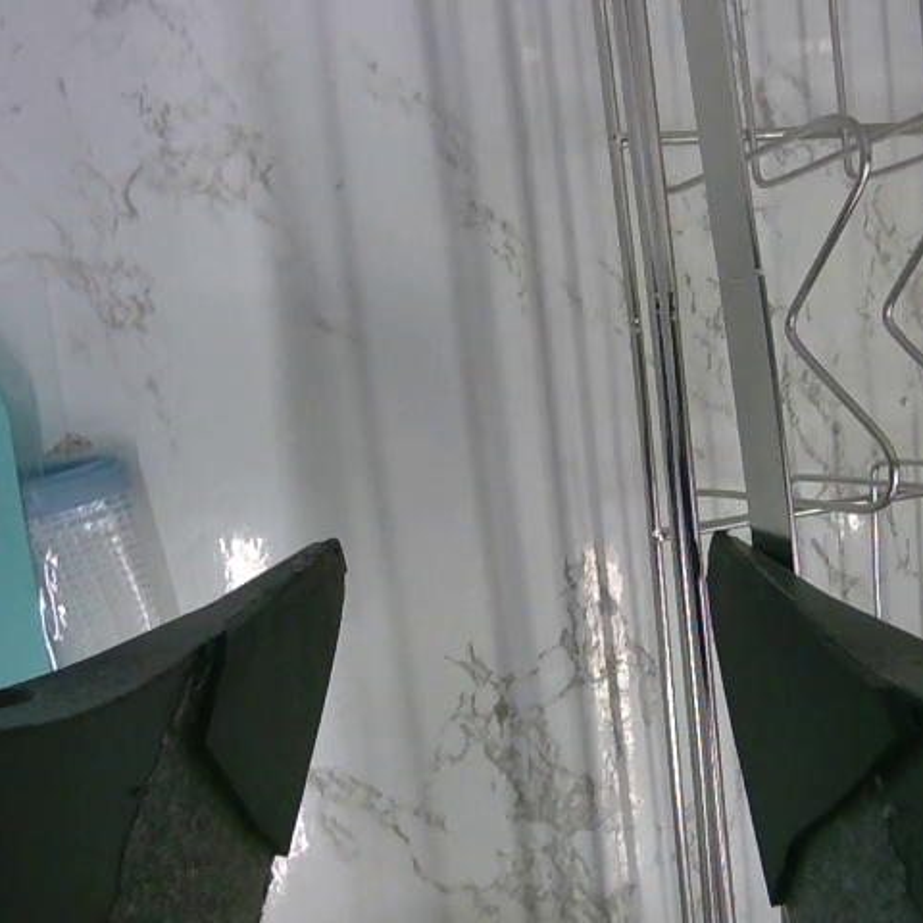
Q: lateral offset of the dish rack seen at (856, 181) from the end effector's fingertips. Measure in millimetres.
109 millimetres to the right or so.
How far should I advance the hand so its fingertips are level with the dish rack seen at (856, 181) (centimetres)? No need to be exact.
Roughly 15 centimetres.
